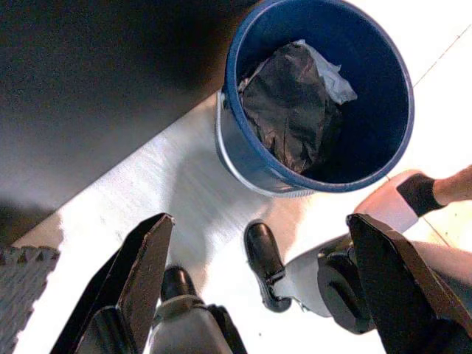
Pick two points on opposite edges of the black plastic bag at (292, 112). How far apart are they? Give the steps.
Physical size ≈ 21.1 cm
Endpoints: (266, 61), (320, 166)
Size in pixels = √((320 - 266)² + (166 - 61)²) = 118 px
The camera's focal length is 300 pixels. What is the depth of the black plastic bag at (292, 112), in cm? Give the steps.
Depth = focal length × physical size / size in pixels = 300 × 21.1 / 118 = 53.6 cm
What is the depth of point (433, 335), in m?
0.067
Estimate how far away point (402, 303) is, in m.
0.079
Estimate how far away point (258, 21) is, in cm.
41.9
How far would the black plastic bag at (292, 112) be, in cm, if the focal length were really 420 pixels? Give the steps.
Depth = focal length × physical size / size in pixels = 420 × 21.1 / 118 = 75.1 cm
